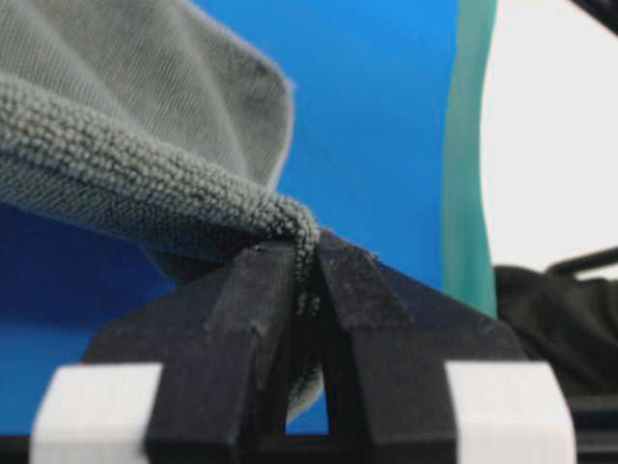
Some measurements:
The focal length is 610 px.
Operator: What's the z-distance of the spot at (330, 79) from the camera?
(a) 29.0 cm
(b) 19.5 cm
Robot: (a)
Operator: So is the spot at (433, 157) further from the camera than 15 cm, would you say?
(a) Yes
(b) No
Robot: (a)
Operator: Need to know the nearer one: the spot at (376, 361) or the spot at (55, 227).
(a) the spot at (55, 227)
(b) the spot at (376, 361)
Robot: (b)
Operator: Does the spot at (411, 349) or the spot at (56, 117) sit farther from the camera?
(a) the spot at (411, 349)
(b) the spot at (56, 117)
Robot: (b)
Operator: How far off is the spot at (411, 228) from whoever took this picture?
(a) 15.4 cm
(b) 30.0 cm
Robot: (b)
